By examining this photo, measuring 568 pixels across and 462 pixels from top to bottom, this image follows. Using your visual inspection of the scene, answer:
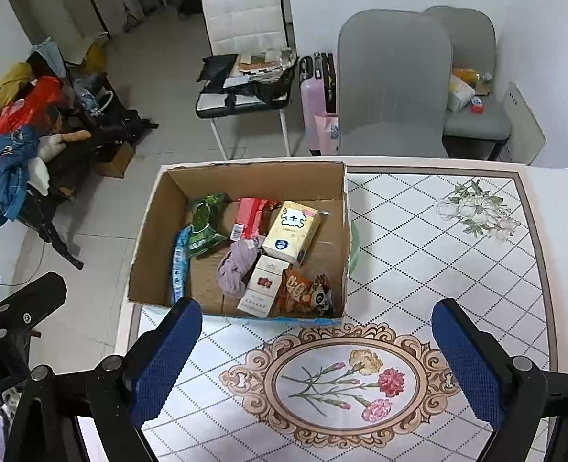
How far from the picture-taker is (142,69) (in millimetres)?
2369

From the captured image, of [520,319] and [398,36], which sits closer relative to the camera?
[520,319]

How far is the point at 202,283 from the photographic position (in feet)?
1.684

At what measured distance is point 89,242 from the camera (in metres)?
1.524

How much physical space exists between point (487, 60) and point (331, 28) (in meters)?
0.733

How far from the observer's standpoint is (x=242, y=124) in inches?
67.49

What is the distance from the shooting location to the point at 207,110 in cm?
119.7

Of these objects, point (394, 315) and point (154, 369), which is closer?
point (154, 369)

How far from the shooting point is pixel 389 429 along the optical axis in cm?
36.0

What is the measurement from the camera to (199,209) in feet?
1.752

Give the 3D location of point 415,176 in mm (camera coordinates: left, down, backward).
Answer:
(-265, -109, -548)

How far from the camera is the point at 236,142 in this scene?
1.649 meters

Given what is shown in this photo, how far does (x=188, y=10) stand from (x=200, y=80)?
2600 millimetres

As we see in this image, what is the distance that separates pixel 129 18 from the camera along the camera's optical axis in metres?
3.054

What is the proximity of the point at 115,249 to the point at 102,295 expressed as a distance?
27.0cm

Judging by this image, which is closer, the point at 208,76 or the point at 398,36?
the point at 398,36

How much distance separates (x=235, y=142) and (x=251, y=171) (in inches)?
48.89

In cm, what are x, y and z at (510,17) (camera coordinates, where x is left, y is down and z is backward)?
(-92.1, -89.6, -70.3)

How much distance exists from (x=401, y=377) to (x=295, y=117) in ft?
5.095

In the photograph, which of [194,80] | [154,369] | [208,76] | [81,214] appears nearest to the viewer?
[154,369]

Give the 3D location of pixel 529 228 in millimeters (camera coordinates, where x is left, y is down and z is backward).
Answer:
(-498, 2, -447)

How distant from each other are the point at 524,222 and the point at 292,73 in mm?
1079

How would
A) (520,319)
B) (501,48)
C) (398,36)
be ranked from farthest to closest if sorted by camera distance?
(501,48), (398,36), (520,319)
